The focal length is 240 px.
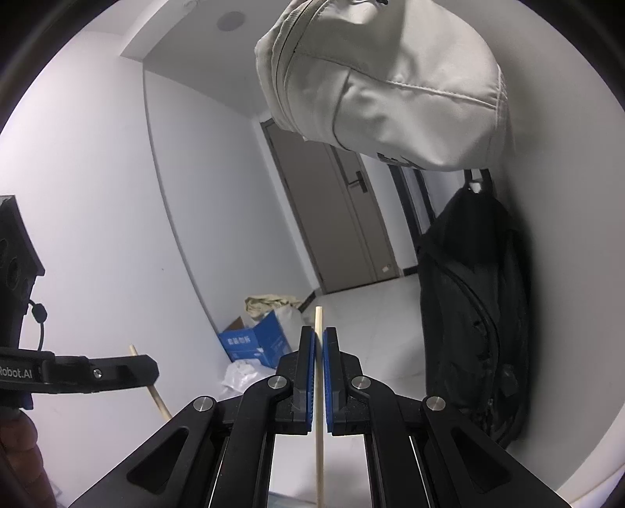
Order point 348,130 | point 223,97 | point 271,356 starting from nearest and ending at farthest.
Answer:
point 348,130
point 271,356
point 223,97

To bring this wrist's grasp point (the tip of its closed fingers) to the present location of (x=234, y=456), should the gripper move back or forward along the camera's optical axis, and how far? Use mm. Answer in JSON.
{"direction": "back", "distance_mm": 83}

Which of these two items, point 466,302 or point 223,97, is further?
point 223,97

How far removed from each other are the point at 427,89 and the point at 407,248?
2185mm

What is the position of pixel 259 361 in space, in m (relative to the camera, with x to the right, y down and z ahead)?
(-0.328, 0.492, 1.214)

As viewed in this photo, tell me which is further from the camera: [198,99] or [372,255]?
[372,255]

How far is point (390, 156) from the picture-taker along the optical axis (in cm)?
19.9

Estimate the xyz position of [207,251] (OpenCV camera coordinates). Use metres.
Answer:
(-0.693, -0.116, 1.367)

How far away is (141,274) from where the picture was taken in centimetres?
91.7

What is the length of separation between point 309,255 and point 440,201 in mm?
1753

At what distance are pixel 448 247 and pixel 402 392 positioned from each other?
864mm

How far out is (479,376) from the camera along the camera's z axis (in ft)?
0.629

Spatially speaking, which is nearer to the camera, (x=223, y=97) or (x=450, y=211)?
(x=450, y=211)

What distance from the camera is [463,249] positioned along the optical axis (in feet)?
0.741

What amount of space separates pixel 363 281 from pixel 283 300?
3.877 ft

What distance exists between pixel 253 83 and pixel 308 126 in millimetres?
2807

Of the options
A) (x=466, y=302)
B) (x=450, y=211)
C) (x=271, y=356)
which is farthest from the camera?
(x=271, y=356)

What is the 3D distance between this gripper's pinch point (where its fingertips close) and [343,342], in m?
1.445

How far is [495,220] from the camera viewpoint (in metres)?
0.206

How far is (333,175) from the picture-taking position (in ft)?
7.135

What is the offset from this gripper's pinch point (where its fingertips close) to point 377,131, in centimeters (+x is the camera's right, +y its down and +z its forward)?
(4.4, -14.6, 3.4)

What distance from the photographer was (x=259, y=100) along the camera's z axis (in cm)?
210.1

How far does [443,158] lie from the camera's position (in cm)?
15.3

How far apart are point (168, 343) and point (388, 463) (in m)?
1.229

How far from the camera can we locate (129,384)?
9.0 centimetres

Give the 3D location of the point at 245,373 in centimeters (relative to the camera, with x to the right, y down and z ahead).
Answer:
(-38.1, 52.9, 111.9)

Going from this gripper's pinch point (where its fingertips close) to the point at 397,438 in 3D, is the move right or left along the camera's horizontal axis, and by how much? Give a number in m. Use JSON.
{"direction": "right", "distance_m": 0.020}
